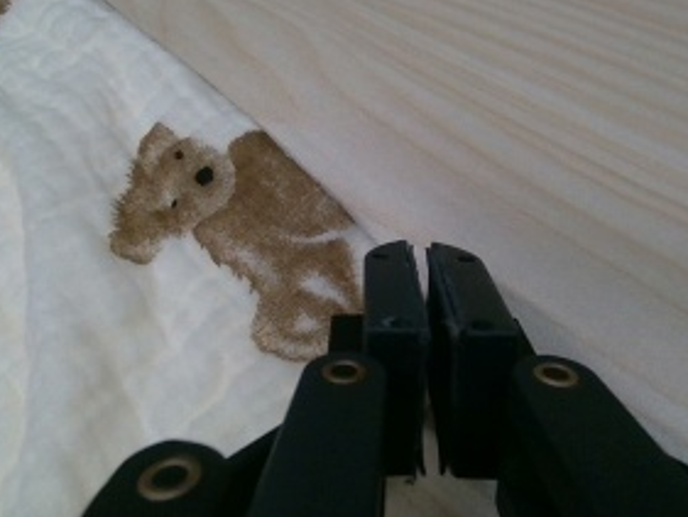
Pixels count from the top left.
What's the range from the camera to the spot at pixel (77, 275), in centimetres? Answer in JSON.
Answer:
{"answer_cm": 13}
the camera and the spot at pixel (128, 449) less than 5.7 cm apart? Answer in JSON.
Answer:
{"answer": false}
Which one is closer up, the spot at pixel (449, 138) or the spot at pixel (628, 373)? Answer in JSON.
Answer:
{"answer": "spot at pixel (628, 373)"}
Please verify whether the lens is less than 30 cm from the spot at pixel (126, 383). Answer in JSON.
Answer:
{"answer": true}
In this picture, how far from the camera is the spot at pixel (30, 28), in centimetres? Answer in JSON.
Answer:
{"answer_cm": 18}
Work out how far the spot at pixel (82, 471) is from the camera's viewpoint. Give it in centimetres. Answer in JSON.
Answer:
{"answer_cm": 11}
